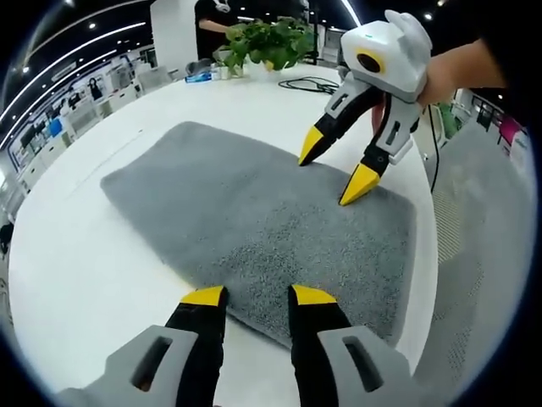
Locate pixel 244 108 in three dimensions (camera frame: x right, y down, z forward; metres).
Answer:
(-0.050, -0.223, 0.366)

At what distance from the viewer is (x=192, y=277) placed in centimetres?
11.7

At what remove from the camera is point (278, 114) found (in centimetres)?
34.0

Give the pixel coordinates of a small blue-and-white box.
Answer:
[199, 76]

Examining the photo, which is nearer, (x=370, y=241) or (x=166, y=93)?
(x=370, y=241)

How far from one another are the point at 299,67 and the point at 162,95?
0.953 m

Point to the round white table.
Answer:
[93,254]

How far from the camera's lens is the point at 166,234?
13.9 cm

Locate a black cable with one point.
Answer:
[309,83]

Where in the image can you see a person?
(216,17)

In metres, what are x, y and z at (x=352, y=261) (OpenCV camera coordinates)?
(0.064, 0.041, 0.118)

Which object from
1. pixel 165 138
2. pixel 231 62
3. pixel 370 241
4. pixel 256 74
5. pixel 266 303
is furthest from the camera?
pixel 256 74

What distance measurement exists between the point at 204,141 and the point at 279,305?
0.217m

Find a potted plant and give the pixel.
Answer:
(267,42)

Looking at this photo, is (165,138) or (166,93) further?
(166,93)

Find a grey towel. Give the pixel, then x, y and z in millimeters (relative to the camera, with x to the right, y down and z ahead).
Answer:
(246, 212), at (-17, 6, 151)

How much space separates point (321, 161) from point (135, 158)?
12.28 inches

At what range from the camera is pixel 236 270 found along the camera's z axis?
11.8 cm

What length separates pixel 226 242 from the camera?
0.133m

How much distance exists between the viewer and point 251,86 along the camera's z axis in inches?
20.74

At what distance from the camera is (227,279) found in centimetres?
11.5

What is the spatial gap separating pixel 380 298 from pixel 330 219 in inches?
3.06

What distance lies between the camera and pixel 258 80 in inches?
23.76
